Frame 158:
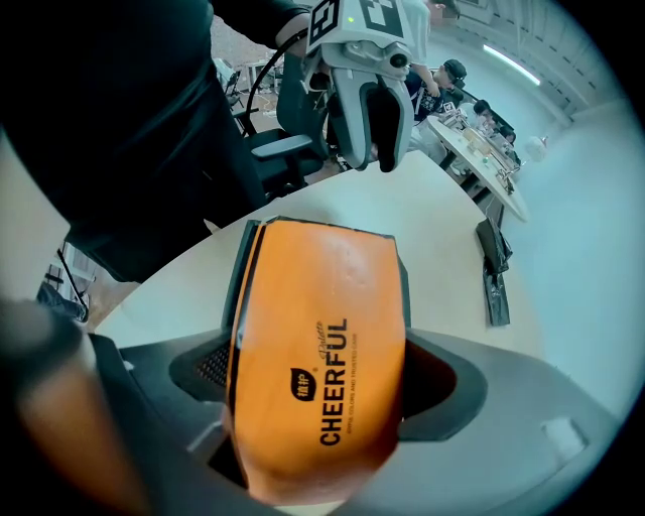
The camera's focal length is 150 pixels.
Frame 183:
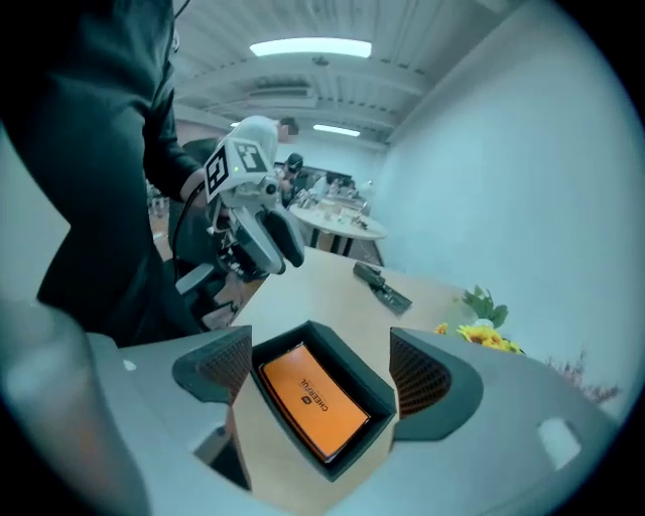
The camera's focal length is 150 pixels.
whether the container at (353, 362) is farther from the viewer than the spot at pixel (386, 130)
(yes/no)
no
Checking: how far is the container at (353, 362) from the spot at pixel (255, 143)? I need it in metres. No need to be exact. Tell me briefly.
About 0.39 metres.
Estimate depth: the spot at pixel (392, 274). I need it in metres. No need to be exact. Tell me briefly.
Close to 0.65 metres.
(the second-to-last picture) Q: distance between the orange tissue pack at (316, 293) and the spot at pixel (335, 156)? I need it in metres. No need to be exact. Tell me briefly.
It comes to 1.71 metres.
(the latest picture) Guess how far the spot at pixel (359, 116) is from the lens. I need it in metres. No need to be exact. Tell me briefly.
Maybe 2.65 metres.
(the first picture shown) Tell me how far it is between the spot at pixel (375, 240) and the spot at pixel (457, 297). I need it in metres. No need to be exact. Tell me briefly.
I'd say 0.25 metres.
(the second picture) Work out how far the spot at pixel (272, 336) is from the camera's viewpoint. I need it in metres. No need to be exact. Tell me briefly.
Around 0.31 metres.
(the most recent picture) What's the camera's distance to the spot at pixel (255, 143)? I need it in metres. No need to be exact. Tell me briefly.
Maybe 0.20 metres.
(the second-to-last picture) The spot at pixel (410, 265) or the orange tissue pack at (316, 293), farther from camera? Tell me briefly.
Farther: the spot at pixel (410, 265)
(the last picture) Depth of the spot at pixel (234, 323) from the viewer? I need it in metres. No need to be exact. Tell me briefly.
That's 0.31 metres.
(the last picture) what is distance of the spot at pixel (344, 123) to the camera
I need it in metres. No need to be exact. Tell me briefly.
The depth is 3.47 metres.
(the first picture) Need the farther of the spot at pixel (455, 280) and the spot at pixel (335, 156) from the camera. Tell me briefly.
The spot at pixel (335, 156), it's more distant.
